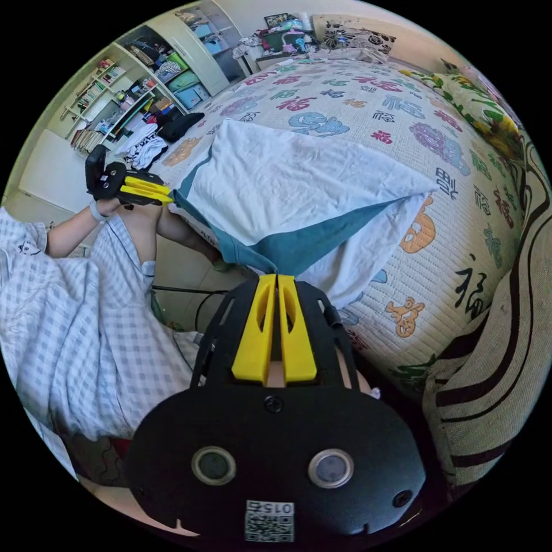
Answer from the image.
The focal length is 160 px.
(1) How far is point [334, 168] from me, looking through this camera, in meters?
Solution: 0.220
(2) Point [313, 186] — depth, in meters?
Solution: 0.226
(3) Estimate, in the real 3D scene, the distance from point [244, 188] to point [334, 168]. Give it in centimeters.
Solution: 16.3
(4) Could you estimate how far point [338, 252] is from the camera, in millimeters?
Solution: 195
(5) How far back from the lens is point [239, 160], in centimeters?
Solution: 28.4
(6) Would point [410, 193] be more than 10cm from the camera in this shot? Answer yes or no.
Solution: yes
